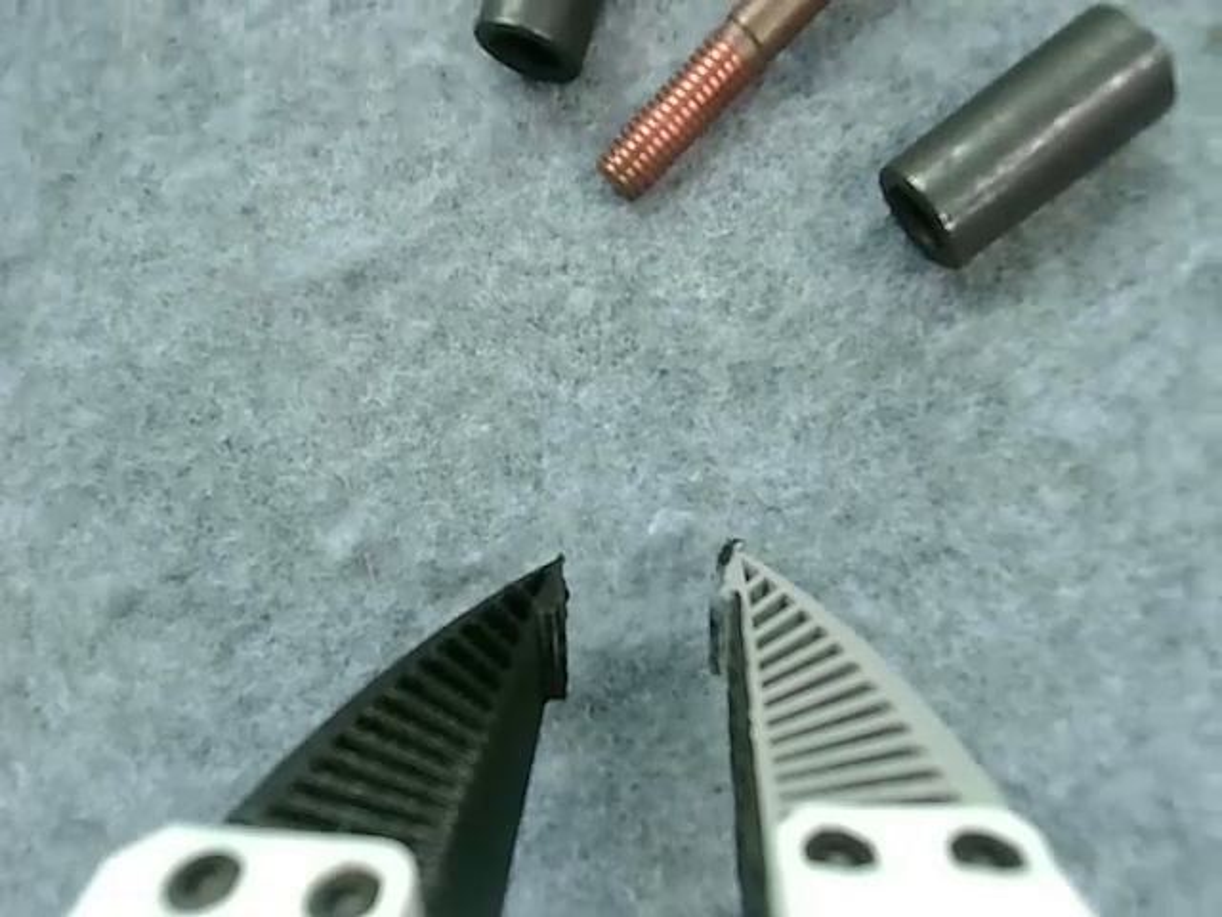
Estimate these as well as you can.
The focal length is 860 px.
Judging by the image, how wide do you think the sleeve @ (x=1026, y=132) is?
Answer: Close to 1.7cm.
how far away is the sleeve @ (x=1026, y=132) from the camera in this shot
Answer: Somewhere near 11.4cm.
